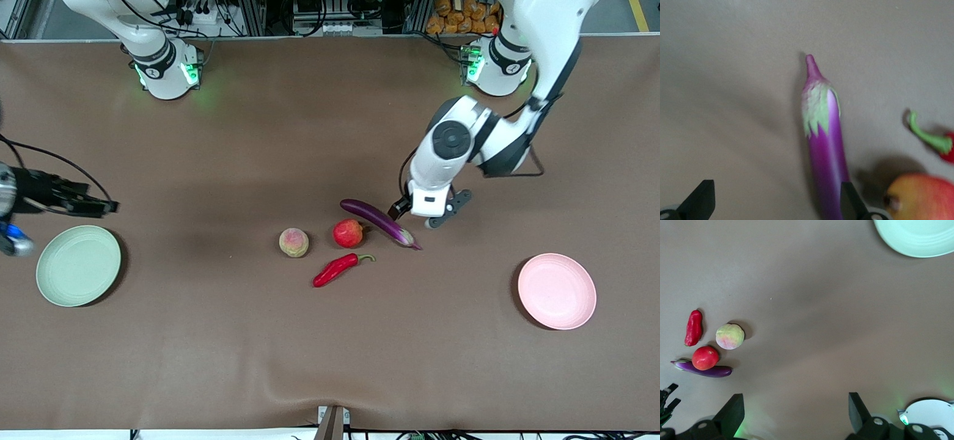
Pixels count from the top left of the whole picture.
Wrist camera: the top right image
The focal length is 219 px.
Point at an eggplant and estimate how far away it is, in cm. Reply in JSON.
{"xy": [826, 143], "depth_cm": 20.7}
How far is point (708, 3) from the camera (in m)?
0.216
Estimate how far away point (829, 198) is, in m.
0.224
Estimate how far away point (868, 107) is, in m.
0.237
